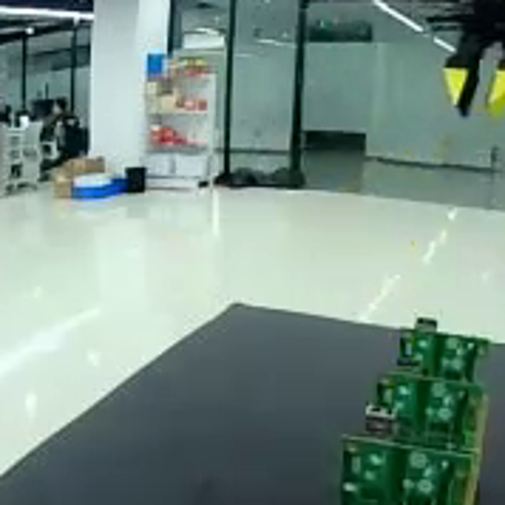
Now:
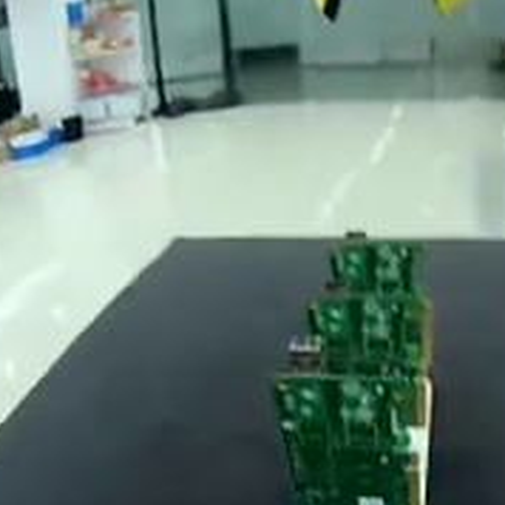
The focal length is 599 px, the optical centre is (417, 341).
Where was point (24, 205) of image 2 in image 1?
[76, 245]
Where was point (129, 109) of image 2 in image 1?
[193, 170]
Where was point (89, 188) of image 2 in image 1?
[143, 241]
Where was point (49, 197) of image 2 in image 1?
[102, 242]
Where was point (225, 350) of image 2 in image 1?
[274, 417]
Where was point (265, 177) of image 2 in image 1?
[317, 261]
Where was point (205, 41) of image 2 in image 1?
[276, 116]
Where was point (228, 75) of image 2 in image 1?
[294, 154]
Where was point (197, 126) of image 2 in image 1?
[256, 200]
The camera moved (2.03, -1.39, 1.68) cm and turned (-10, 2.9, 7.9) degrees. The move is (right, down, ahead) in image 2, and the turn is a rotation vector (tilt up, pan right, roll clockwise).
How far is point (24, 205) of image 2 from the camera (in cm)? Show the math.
Same point in image 1: (76, 245)
Lens distortion: too large to triangulate
Estimated depth ≈ 358.5 cm
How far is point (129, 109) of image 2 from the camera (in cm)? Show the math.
Same point in image 1: (193, 170)
Lens distortion: too large to triangulate
Estimated depth ≈ 480.4 cm
